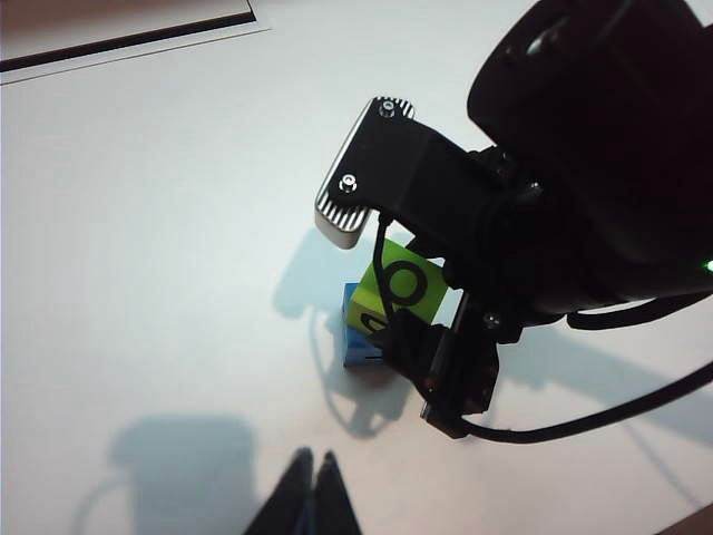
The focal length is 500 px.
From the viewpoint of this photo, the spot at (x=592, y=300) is 8.1 inches away.
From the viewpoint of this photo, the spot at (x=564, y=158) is 6.2 inches away.
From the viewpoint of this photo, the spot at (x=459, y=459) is 14.8 inches away.
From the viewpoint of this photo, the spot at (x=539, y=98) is 5.8 inches away.
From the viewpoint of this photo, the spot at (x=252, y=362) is 15.4 inches away.
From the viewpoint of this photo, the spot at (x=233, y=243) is 16.9 inches away.
